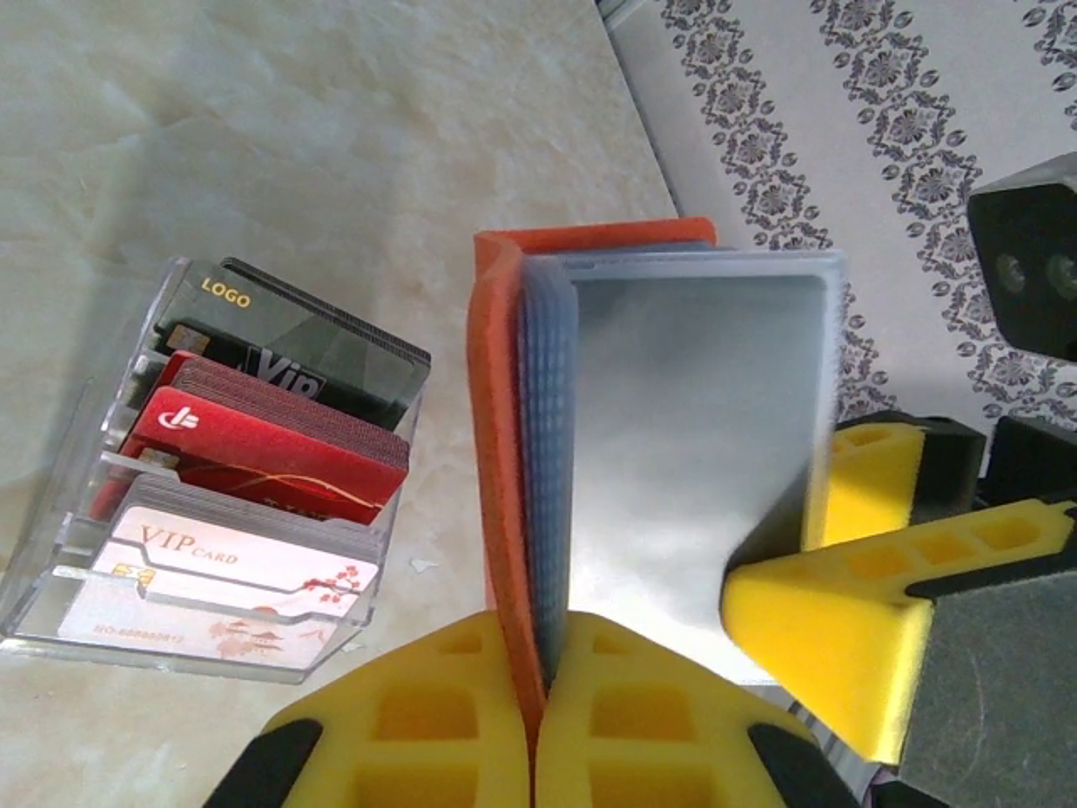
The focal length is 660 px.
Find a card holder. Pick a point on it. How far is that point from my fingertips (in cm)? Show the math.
Where the fingertips would meet: at (533, 651), depth: about 9.4 cm
Card holder: at (113, 579), depth: about 20.0 cm
Ahead = object depth - fingertip depth = 20.0 - 9.4 = 10.6 cm
Right of the fingertips: about -12.7 cm
Down from the fingertips: about 1.8 cm
Straight-line distance = sqrt(ahead^2 + right^2 + down^2) = sqrt(10.6^2 + (-12.7)^2 + 1.8^2) = 16.6 cm
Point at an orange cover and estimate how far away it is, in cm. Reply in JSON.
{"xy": [495, 467], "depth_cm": 5.9}
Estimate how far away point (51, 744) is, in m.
0.200
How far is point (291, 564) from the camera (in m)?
0.224
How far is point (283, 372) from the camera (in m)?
0.234
